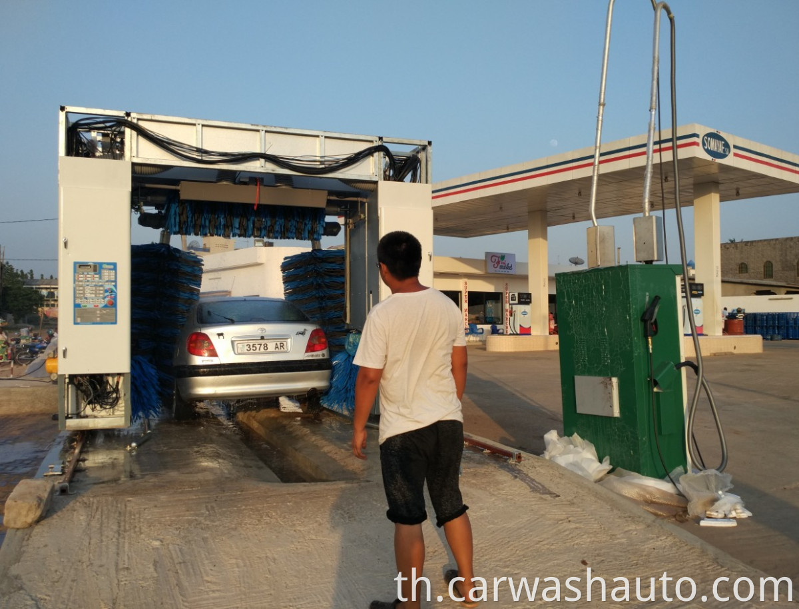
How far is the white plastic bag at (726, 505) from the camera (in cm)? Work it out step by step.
Endpoints: (705, 514), (752, 514)
Physical span ~ 33.0 cm
Span in the image = 752 - 705 = 47 px
Focal length ~ 660 px
Depth = focal length * physical span / span in the image = 660 * 33.0 / 47 = 463.4 cm
